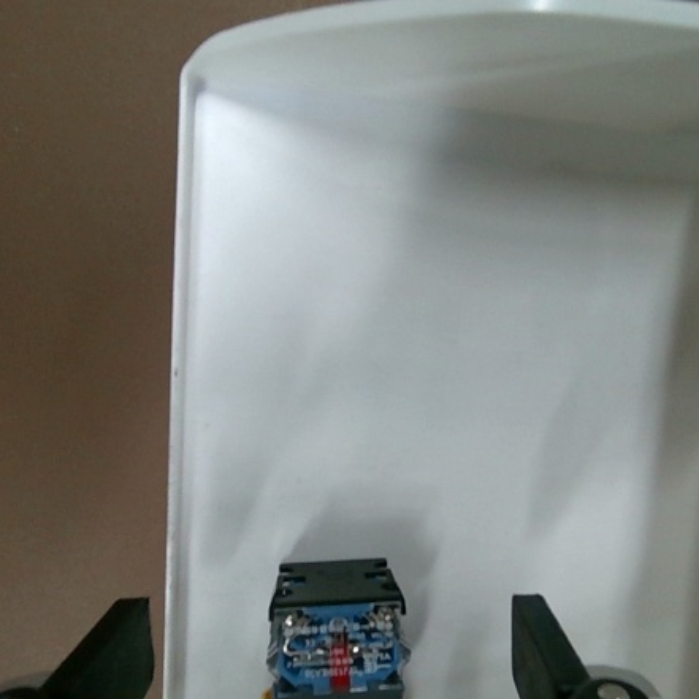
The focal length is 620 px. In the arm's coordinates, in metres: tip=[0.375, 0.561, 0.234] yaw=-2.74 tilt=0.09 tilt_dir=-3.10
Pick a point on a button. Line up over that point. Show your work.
Button: pixel (338, 650)
Spot straight below the gripper: (331, 606)
Error right in the image ≈ 0.002 m
Error up in the image ≈ -0.007 m
Image right, in the arm's axes = (cos(yaw), sin(yaw)) = (cos(-2.74), sin(-2.74)) = (-0.920, -0.391)
Image up, in the arm's axes = (-sin(yaw), cos(yaw)) = (0.391, -0.920)
Move = error right × image right + error up × image up = 0.002 × (-0.920, -0.391) + (-0.007) × (0.391, -0.920) = (-0.005, 0.006) m
Goal = tip + move = (0.375, 0.561) + (-0.005, 0.006) = (0.370, 0.567) m
Distance to move = √((-0.005)² + 0.006²) = 0.008 m
Lined up already (within 0.02 m)? 0.008 < 0.02, so yes
